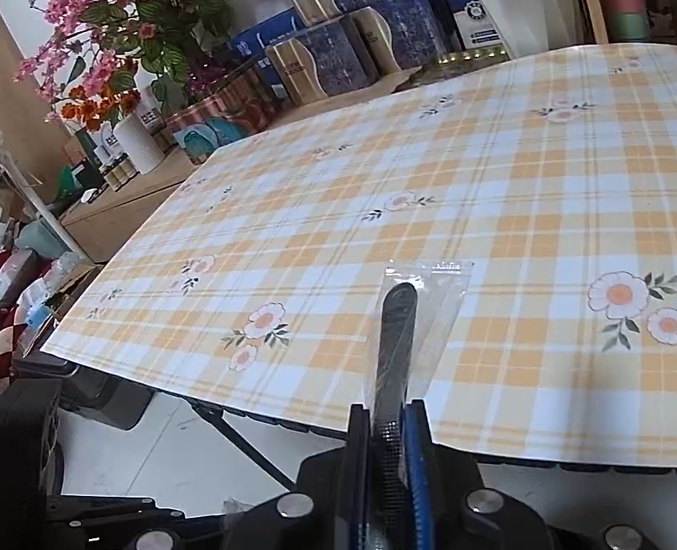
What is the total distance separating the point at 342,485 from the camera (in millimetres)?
83

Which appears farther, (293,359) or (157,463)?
(157,463)

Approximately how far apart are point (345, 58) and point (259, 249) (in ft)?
1.97

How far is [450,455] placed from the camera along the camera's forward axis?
0.302ft

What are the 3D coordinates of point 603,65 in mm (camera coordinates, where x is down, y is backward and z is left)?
(-290, -476, -342)

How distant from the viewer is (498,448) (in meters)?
0.20

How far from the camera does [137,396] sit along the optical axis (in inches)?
46.15

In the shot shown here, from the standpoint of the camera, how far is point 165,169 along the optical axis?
1.23 metres

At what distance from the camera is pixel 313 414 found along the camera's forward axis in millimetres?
269

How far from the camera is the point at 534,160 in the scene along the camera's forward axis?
372 mm

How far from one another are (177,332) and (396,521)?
0.37m

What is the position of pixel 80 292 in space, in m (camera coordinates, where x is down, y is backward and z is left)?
(0.034, -1.090, 0.712)

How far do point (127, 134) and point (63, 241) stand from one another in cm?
74.3

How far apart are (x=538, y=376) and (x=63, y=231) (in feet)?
6.39

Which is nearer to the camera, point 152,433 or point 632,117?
point 632,117

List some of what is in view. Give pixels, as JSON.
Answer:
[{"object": "clear sealed packet", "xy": [399, 351]}]

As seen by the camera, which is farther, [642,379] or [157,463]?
[157,463]

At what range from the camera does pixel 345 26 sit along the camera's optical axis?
0.83m
